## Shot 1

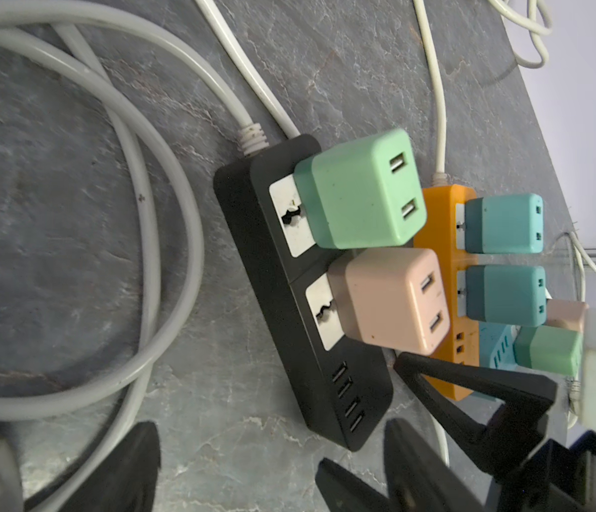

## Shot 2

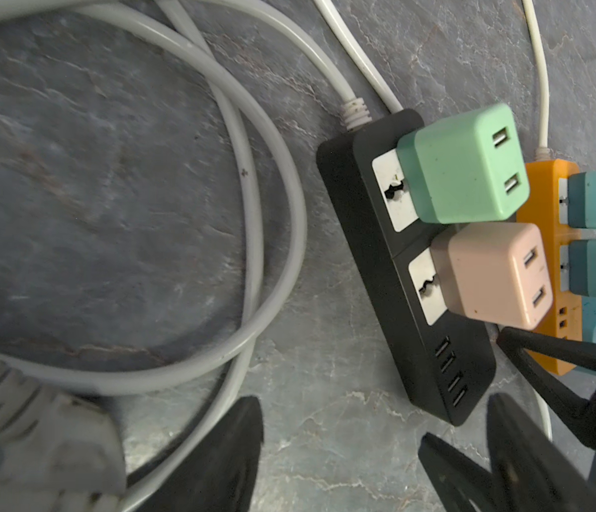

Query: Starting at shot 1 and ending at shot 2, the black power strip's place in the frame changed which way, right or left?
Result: Right
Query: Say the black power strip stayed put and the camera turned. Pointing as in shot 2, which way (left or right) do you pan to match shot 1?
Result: Right
